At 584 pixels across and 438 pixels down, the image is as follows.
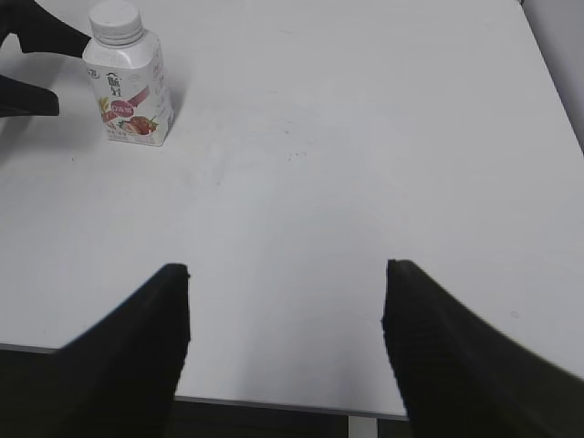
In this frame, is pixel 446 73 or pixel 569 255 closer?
pixel 569 255

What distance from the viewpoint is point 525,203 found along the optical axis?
44.8 cm

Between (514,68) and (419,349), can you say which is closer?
(419,349)

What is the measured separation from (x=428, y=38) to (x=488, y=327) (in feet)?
1.92

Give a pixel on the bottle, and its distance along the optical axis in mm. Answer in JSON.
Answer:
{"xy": [130, 87], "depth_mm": 390}

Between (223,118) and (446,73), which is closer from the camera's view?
(223,118)

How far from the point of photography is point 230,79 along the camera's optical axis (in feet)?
1.72

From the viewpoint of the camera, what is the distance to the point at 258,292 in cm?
37.3

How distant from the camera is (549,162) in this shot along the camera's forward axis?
1.582ft

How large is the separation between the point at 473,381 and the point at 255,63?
0.52 metres

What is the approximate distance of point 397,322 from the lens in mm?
111

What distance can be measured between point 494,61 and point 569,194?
21.2cm

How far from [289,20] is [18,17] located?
33.1 centimetres

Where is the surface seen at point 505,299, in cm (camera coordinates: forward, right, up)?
(38.6, 18.1, -8.3)

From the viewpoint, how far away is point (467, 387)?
74 millimetres

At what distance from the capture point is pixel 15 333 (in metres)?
0.34

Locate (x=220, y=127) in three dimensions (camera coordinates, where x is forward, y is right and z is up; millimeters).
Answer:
(481, -79, 81)

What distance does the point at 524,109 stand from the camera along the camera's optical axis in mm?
531
